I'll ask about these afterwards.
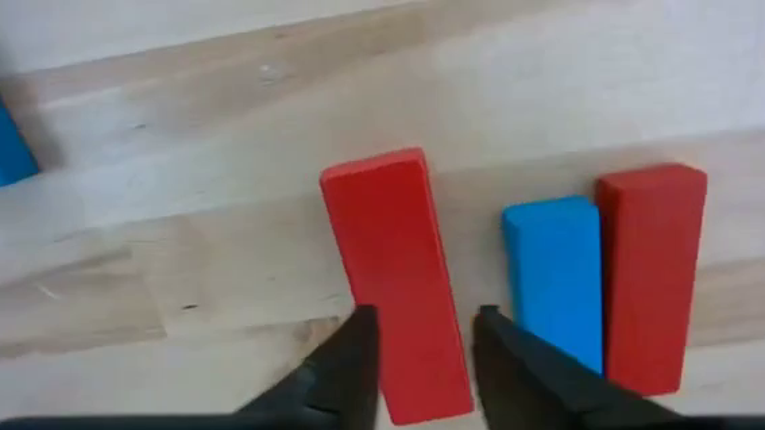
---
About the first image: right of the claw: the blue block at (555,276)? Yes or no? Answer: Yes.
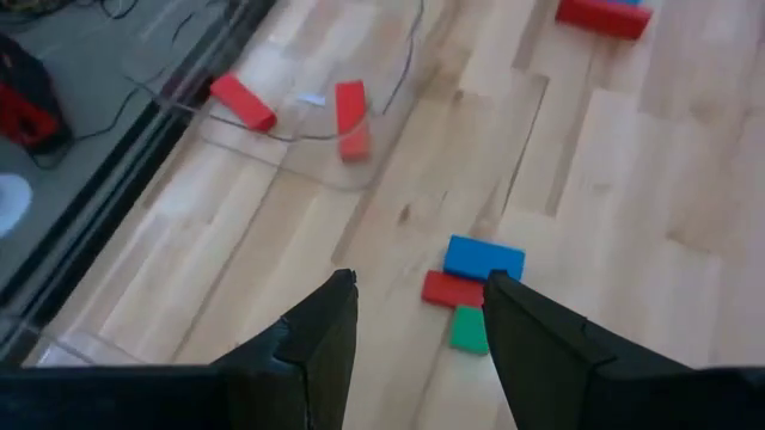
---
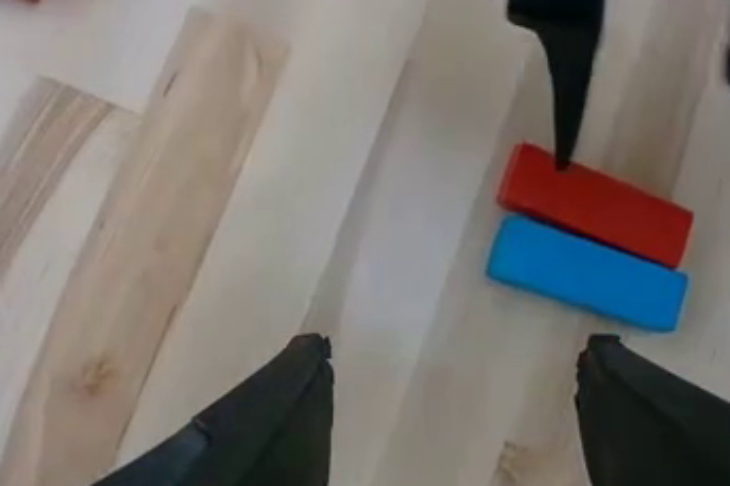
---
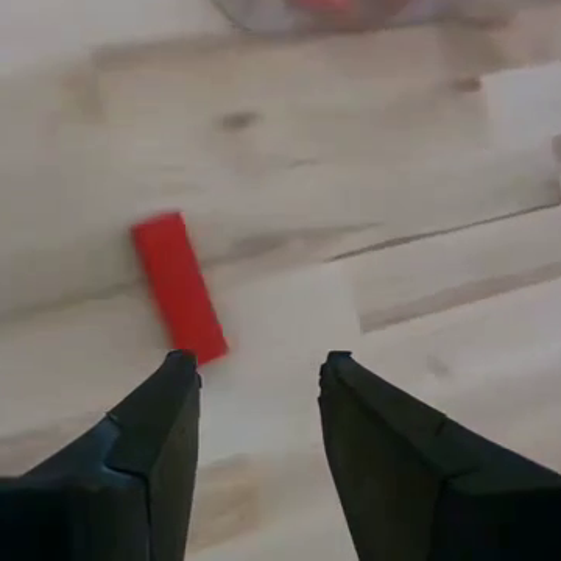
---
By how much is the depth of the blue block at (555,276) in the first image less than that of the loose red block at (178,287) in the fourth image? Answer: 11.8 centimeters.
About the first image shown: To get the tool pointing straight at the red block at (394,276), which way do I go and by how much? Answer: 0.8 centimeters left, 0.5 centimeters up.
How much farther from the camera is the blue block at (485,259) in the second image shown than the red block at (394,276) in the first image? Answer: 18.3 centimeters.
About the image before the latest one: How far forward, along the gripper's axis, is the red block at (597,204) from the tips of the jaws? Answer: Roughly 16.3 centimeters.
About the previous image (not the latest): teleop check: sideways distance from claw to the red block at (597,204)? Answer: 6.9 centimeters right.
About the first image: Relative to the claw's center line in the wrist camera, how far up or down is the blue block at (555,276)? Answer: 0.4 centimeters up.
